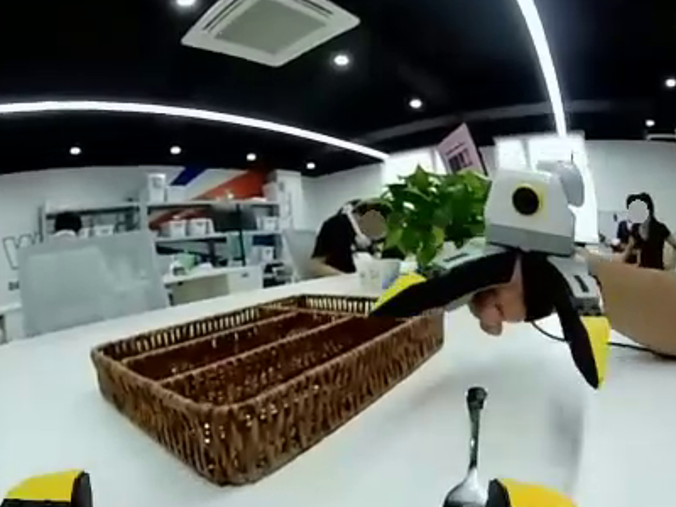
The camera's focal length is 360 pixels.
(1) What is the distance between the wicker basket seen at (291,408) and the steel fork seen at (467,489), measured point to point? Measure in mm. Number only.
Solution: 117
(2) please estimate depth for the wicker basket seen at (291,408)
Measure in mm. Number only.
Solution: 201
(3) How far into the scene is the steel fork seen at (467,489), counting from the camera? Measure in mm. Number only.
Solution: 154
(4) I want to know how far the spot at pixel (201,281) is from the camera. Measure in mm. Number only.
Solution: 2996
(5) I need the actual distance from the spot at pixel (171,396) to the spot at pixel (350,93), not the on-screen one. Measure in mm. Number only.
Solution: 3935
